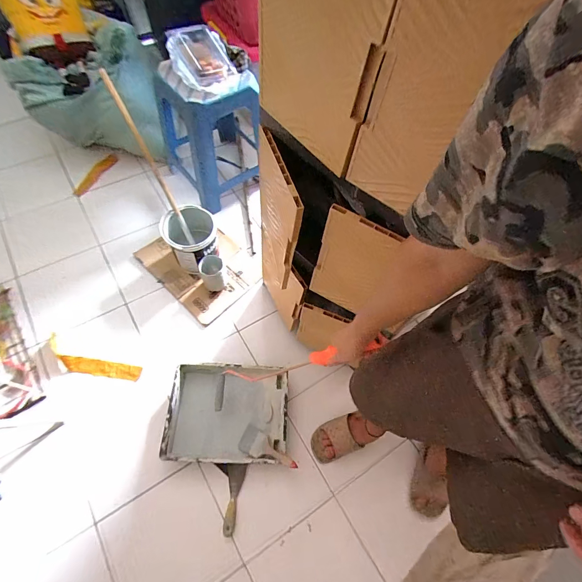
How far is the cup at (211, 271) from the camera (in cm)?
118.2
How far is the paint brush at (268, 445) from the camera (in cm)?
94.3
